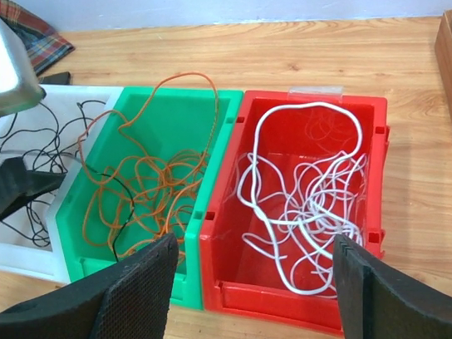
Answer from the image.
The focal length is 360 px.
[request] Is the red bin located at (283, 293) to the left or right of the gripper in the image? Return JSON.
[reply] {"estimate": "right"}
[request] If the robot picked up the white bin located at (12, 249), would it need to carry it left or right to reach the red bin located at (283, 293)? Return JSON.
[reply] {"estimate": "right"}
